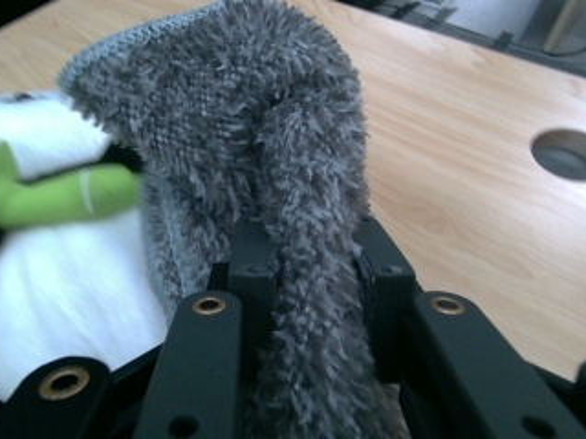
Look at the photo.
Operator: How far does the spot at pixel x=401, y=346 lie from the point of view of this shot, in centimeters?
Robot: 7.7
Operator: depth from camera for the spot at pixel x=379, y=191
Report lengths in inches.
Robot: 10.6
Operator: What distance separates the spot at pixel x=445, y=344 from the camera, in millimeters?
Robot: 63
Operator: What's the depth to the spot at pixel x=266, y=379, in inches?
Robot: 3.0
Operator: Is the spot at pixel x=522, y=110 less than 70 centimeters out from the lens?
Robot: Yep
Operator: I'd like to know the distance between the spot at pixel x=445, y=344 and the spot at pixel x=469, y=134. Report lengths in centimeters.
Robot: 26.6
